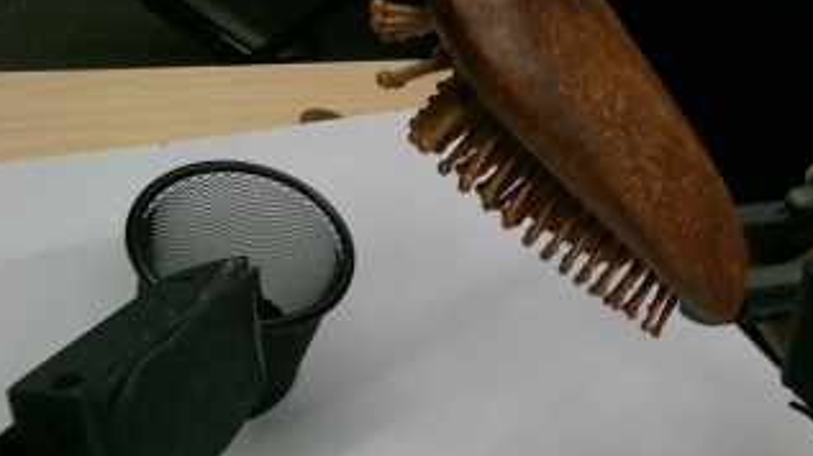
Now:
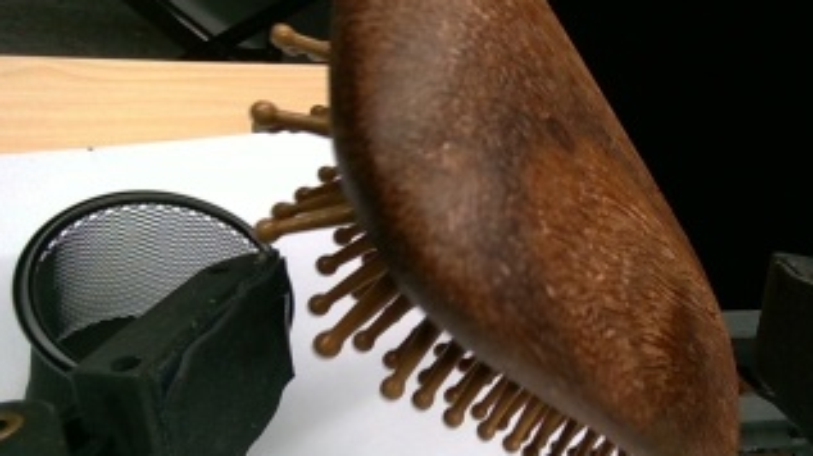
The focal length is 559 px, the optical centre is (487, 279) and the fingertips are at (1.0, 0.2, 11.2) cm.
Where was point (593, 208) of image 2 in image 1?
[592, 52]
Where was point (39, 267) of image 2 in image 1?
[143, 224]
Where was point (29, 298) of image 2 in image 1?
[138, 246]
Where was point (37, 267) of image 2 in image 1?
[142, 224]
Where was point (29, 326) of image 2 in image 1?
[140, 266]
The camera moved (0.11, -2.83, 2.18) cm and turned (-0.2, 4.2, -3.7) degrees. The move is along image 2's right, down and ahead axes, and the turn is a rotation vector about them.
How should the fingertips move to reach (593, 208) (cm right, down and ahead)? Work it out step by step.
In image 1: (592, 52)
Lens distortion: small
Without the rotation = (592, 52) rotated by (0.2, -4.2, 3.7) degrees = (564, 58)
Parallax in y = 58 - 208 = -150 px
Pixels from centre = 58 - 279 = -221 px
Depth = (focal length * move down - pixels from centre * move ahead) / parallax = (559 * (-2.83) - (-221) * 2.18) / (-150) = (-1581.97 - (-481.78)) / (-150) = -1100.19 / (-150) = 7.3 cm
Right of the camera = (x - centre x) * depth / focal length = (593 - 487) * 7.3 / 559 = 1.4 cm
Down from the camera = (y - centre y) * depth / focal length = (208 - 279) * 7.3 / 559 = -0.9 cm
From the fingertips = (right, down, depth) - fingertips = (1.4, -0.9, 7.3) - (1.0, 0.2, 11.2) = (0.4, -1.1, -3.9) cm
If I closed now, would that point be between the fingertips? no
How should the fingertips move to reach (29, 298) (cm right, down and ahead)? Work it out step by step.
In image 1: (138, 246)
Lens distortion: small
Without the rotation = (138, 246) rotated by (0.2, -4.2, 3.7) degrees = (81, 217)
Parallax in y = 217 - 298 = -81 px
Pixels from centre = 217 - 279 = -62 px
Depth = (focal length * move down - pixels from centre * move ahead) / parallax = (559 * (-2.83) - (-62) * 2.18) / (-81) = (-1581.97 - (-135.16)) / (-81) = -1446.81 / (-81) = 17.9 cm
Right of the camera ~ -14.9 cm
Down from the camera ~ 0.6 cm
From the fingertips = (right, down, depth) - fingertips = (-14.9, 0.6, 17.9) - (1.0, 0.2, 11.2) = (-15.9, 0.4, 6.7) cm
If I closed now, would that point be between the fingertips? no
